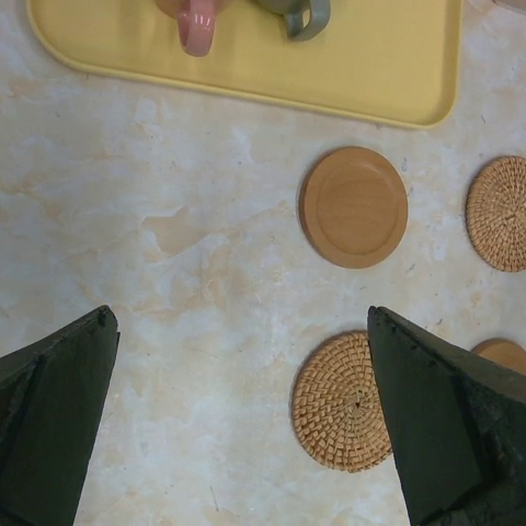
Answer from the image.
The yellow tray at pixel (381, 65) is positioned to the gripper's right.
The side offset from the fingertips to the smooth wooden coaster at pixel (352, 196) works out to 3 inches right.
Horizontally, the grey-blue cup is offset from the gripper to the right.
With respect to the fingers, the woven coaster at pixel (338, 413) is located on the right.
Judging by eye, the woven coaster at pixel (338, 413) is 13 inches from the camera.
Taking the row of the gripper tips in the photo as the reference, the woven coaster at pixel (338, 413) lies below it.
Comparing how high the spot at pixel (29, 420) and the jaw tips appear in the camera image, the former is lower.
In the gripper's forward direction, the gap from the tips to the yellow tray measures 10 inches.
